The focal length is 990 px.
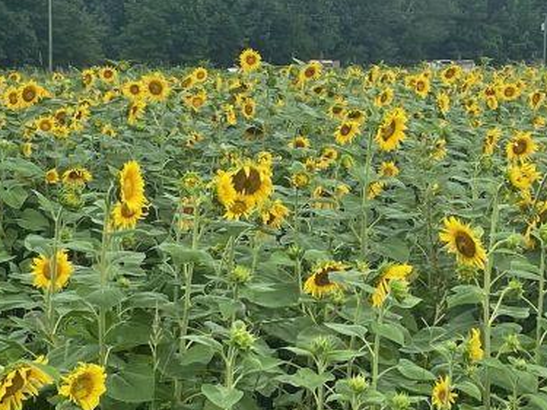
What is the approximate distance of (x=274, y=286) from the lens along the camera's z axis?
2.79m

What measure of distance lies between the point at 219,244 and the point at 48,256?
47 cm

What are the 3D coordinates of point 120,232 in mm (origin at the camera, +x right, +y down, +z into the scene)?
(-387, 69, 2570)

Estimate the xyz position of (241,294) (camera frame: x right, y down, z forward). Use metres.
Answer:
(-0.08, 0.23, 2.60)

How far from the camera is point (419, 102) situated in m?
6.09

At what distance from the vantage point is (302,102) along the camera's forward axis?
17.8 ft

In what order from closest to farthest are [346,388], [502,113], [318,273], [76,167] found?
[346,388]
[318,273]
[76,167]
[502,113]

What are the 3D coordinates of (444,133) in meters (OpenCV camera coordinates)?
(0.76, -0.32, 4.36)

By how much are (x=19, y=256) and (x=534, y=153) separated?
232cm

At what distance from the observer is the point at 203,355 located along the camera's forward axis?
96.1 inches

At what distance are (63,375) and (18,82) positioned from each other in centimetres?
621

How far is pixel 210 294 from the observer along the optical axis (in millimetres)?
2884

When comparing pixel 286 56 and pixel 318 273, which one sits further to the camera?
pixel 286 56

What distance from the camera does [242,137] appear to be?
538cm

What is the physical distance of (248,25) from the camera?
54.7 meters

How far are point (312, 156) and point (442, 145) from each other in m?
0.61

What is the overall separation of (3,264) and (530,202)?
2.25 metres

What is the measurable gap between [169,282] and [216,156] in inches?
59.2

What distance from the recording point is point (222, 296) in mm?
2726

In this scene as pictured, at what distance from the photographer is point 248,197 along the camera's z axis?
2.89 m

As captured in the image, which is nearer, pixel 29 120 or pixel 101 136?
pixel 101 136

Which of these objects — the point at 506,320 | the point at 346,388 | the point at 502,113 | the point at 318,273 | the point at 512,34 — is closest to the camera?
the point at 346,388
